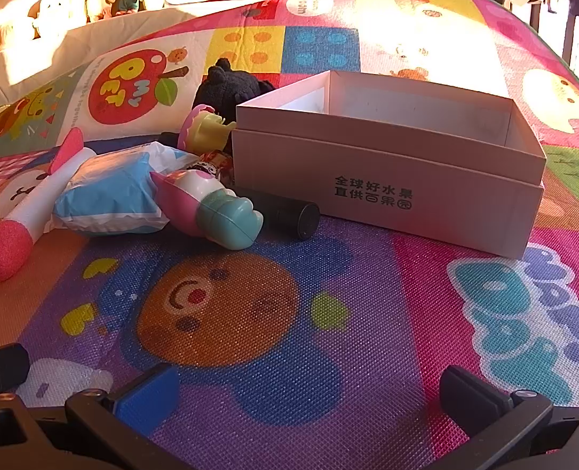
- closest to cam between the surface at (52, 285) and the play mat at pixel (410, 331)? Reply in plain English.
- Between the surface at (52, 285) and the play mat at pixel (410, 331), the one closer to the camera is the play mat at pixel (410, 331).
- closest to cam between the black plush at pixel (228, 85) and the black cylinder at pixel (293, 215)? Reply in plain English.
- Between the black plush at pixel (228, 85) and the black cylinder at pixel (293, 215), the one closer to the camera is the black cylinder.
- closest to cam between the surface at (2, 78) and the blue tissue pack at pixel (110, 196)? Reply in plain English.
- Between the surface at (2, 78) and the blue tissue pack at pixel (110, 196), the one closer to the camera is the blue tissue pack at pixel (110, 196).
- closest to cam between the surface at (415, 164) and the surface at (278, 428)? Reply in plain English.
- Between the surface at (415, 164) and the surface at (278, 428), the one closer to the camera is the surface at (278, 428).
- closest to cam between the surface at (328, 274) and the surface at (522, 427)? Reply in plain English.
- Between the surface at (328, 274) and the surface at (522, 427), the one closer to the camera is the surface at (522, 427).
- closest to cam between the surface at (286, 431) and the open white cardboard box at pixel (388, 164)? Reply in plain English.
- Between the surface at (286, 431) and the open white cardboard box at pixel (388, 164), the one closer to the camera is the surface at (286, 431).
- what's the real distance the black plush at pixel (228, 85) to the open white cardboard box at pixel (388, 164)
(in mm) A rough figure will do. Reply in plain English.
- From the black plush at pixel (228, 85) to the open white cardboard box at pixel (388, 164) it is 208 millimetres.
